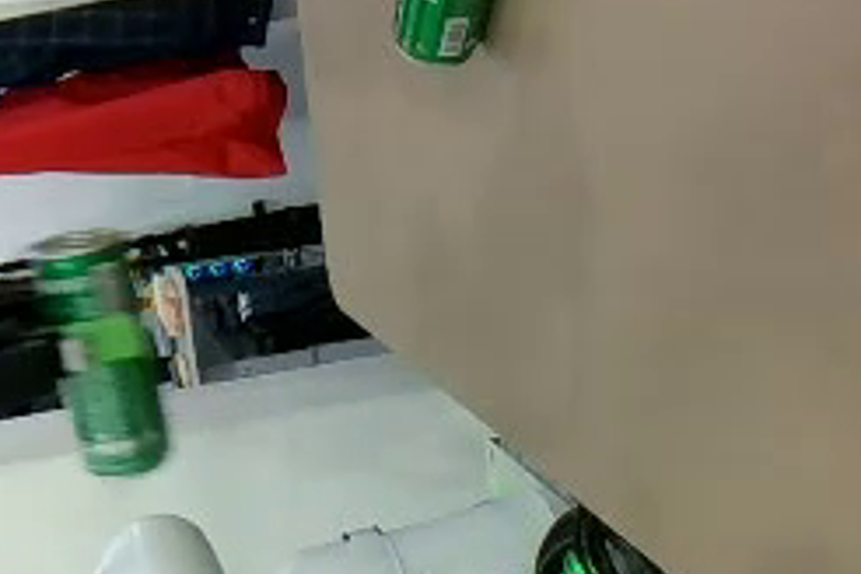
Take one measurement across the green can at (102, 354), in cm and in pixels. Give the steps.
Real size ≈ 4.7 cm
Opposite edges: (63, 364), (152, 342)
Size in pixels = √((152 - 63)² + (364 - 342)²) = 92 px
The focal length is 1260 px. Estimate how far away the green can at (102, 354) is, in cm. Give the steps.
Depth = focal length · real size / size in pixels = 1260 · 4.7 / 92 = 64.4 cm
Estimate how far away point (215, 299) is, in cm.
392.9
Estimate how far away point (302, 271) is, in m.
3.96
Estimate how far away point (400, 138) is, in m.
0.89
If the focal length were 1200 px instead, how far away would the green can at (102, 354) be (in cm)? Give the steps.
Depth = focal length · real size / size in pixels = 1200 · 4.7 / 92 = 61.3 cm
